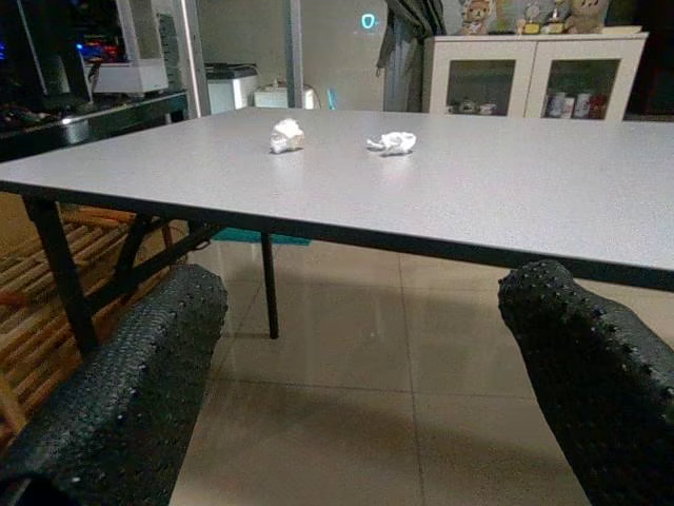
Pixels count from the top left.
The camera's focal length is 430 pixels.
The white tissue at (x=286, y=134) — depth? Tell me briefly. In camera coordinates, the white tissue at (x=286, y=134) has a depth of 61.7cm.
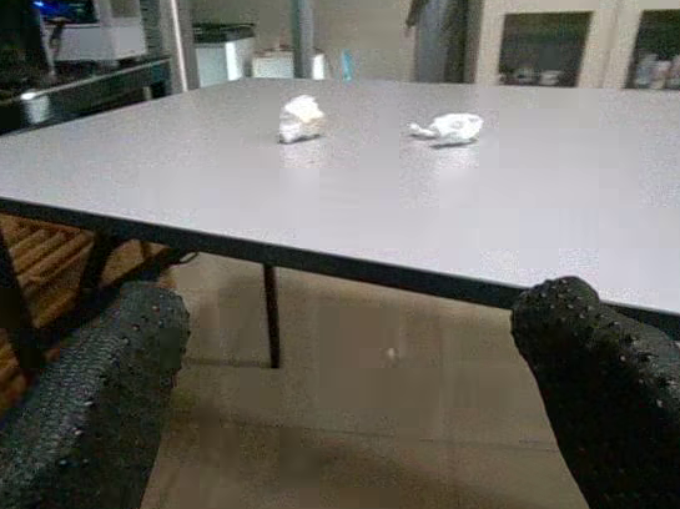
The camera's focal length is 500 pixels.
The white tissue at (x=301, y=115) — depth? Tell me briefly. In camera coordinates, the white tissue at (x=301, y=115) has a depth of 52.8cm.
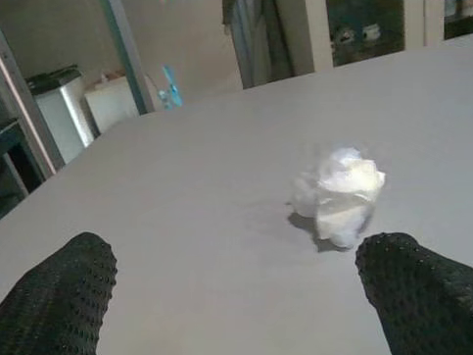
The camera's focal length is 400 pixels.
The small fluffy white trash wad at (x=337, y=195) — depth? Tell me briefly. In camera coordinates, the small fluffy white trash wad at (x=337, y=195) has a depth of 21.9cm.
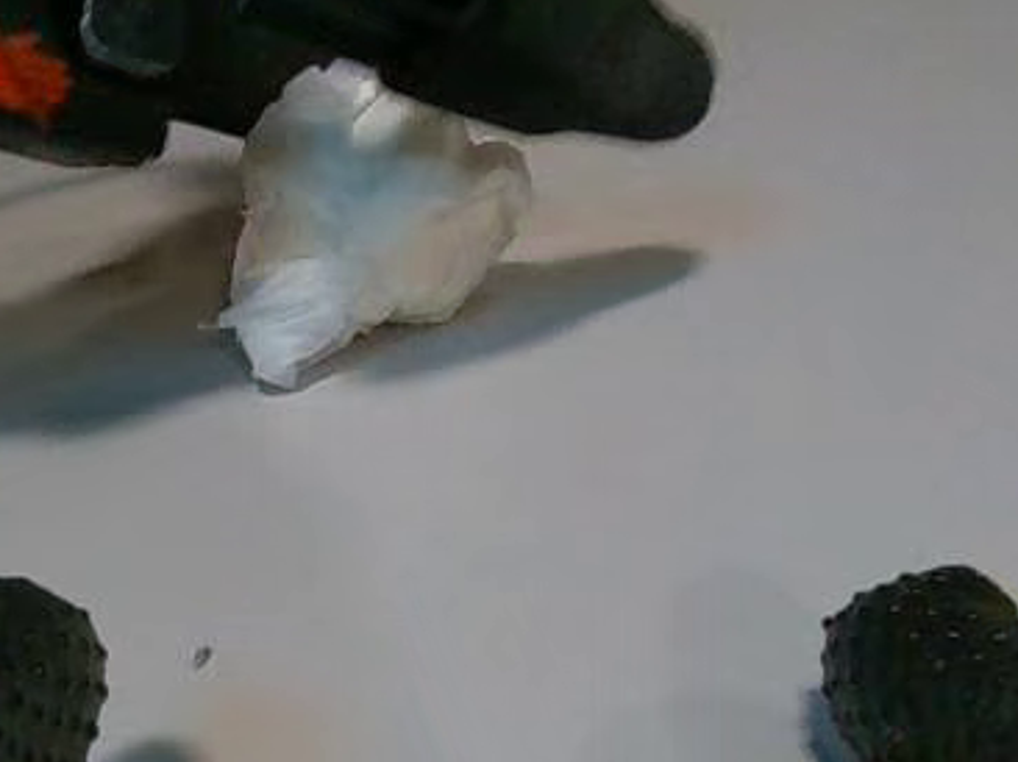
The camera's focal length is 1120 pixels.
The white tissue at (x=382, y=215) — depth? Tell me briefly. In camera coordinates, the white tissue at (x=382, y=215) has a depth of 17.0cm.
